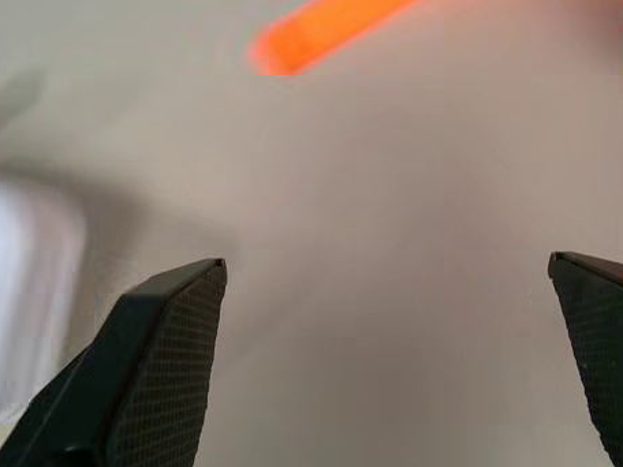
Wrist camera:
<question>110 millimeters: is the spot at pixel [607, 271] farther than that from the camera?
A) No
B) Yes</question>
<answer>A)</answer>
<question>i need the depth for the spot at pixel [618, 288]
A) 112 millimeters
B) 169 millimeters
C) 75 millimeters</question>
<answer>C)</answer>
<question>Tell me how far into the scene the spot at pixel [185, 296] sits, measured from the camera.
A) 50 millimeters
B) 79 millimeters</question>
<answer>B)</answer>
